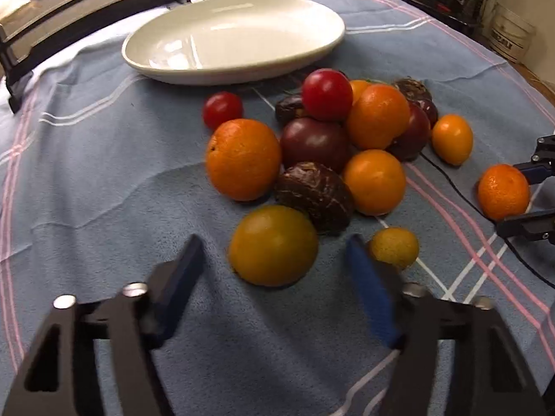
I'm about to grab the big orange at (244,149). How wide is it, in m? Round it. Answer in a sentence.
My estimate is 0.04 m.
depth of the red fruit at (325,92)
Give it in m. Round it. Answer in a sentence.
It's roughly 0.13 m from the lens.
